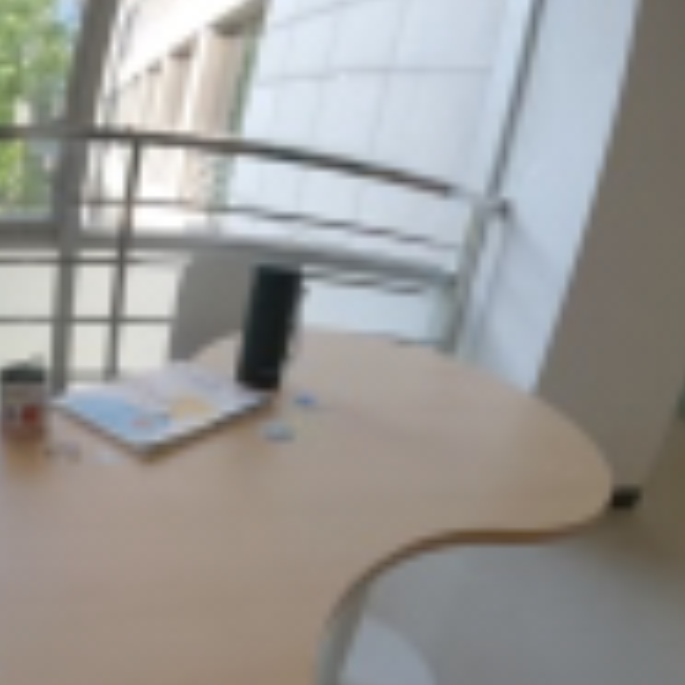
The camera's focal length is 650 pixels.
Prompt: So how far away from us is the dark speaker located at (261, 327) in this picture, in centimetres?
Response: 106.1

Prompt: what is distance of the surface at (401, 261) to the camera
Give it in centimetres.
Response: 259.4

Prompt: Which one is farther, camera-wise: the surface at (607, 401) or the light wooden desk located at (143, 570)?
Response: surface at (607, 401)

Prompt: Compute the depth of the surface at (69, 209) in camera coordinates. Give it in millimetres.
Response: 1951

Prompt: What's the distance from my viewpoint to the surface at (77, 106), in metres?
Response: 1.860

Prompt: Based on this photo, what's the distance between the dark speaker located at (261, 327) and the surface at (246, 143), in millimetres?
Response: 1197

